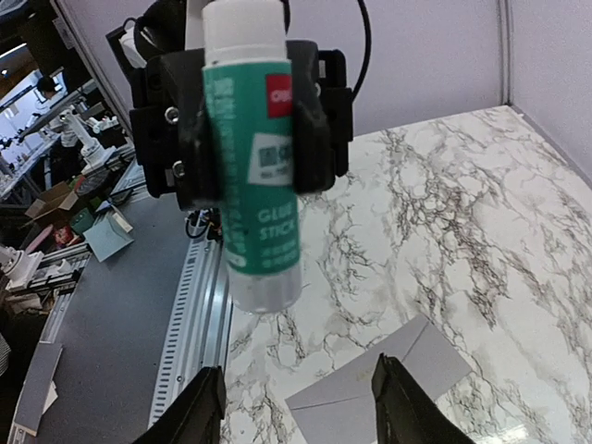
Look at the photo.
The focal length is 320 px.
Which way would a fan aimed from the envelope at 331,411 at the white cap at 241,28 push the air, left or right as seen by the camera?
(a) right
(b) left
b

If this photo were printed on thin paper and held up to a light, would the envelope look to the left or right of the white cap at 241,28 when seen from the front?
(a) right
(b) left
a

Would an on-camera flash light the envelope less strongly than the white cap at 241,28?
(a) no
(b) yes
b

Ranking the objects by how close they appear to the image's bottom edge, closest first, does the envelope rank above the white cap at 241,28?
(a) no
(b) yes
b

